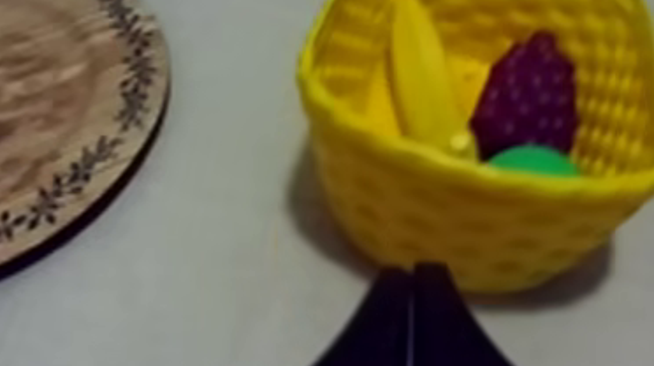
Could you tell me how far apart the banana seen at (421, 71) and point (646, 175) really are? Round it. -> 0.17 meters.
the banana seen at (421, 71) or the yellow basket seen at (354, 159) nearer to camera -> The yellow basket.
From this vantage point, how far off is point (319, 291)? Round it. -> 0.33 meters.
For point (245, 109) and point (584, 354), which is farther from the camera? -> Point (245, 109).
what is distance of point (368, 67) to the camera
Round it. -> 0.41 meters.
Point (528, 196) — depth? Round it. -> 0.26 meters.
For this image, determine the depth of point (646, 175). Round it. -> 0.26 meters.
